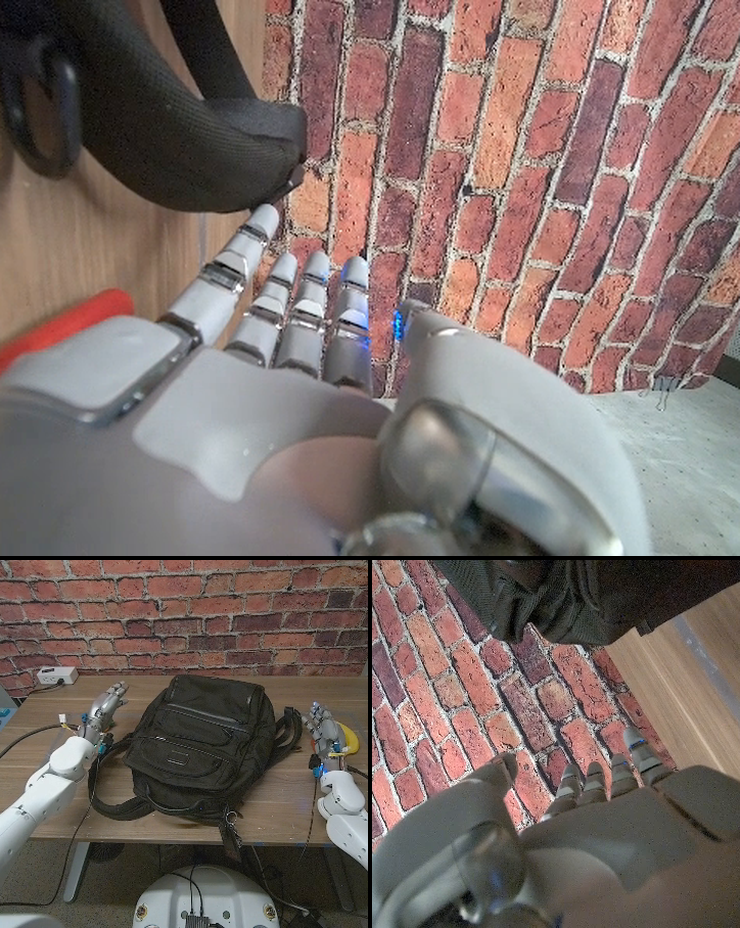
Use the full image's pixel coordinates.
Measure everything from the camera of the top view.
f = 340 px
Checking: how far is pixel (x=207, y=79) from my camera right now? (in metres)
0.157 metres
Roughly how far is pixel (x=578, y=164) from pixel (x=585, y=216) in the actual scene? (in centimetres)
8.3 centimetres
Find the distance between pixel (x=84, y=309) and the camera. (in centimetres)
11.1 centimetres
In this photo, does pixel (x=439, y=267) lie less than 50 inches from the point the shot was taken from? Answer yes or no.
Yes
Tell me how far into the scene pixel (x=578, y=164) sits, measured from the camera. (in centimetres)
58.2 centimetres
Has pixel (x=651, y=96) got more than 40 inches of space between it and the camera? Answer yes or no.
No
